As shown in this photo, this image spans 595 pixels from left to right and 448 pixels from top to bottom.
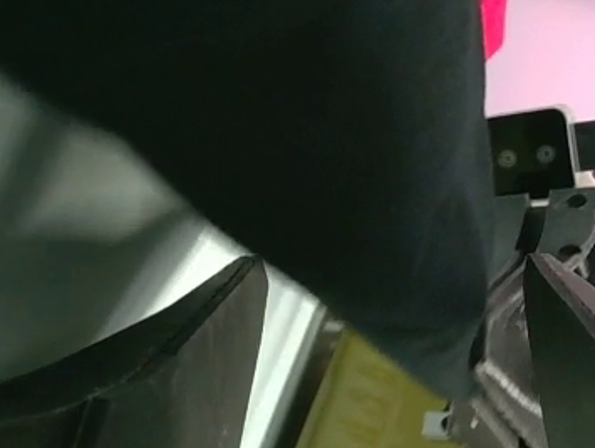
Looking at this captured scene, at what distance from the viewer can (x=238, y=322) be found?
0.421 ft

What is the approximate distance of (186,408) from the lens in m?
0.10

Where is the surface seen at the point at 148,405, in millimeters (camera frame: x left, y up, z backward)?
(18, -22, -86)

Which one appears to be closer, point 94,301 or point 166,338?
point 166,338

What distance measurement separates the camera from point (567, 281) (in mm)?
119

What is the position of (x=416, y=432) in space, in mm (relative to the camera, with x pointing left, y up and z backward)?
(-78, -135, -428)

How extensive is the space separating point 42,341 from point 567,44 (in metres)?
0.71

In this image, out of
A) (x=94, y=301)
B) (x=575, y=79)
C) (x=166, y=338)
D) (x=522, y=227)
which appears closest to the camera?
(x=166, y=338)

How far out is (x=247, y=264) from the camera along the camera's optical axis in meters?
0.14

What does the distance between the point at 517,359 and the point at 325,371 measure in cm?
30.5

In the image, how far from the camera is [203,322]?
4.22 inches

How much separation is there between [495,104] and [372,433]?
0.42 metres

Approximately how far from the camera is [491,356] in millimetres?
154

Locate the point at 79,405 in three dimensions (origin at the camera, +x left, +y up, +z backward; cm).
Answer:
(2.2, -1.8, -7.2)

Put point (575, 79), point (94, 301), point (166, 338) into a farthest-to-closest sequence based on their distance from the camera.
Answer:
1. point (575, 79)
2. point (94, 301)
3. point (166, 338)

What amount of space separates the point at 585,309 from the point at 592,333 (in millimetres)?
10

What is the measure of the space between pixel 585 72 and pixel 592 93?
0.97 inches

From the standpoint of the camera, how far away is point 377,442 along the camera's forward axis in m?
0.43

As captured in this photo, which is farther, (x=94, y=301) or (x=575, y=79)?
(x=575, y=79)

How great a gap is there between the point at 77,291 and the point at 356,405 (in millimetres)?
343

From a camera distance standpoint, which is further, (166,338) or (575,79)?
(575,79)

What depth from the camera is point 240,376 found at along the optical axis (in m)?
0.13

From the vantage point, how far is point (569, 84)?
2.273ft
